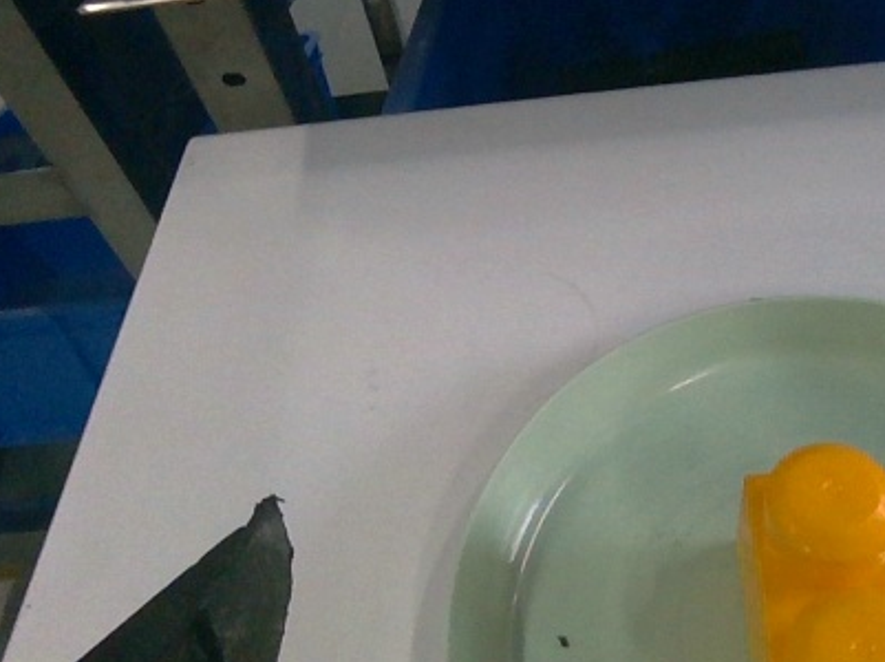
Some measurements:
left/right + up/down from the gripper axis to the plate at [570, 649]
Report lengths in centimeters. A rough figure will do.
Aligning the claw with the plate at [570, 649] in the end effector's frame takes 1 cm to the left and 10 cm down.
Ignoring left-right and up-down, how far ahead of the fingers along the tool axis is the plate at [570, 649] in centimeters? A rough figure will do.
The gripper's remaining advance to be level with the plate at [570, 649] is 8 cm.
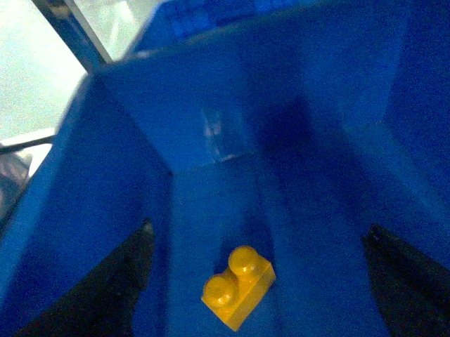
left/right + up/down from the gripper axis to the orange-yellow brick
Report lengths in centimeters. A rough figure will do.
Aligning the claw with the orange-yellow brick in the end effector's frame takes 0 cm to the left and 14 cm down.
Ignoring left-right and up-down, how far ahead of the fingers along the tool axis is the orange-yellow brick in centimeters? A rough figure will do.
The gripper's remaining advance to be level with the orange-yellow brick is 9 cm.
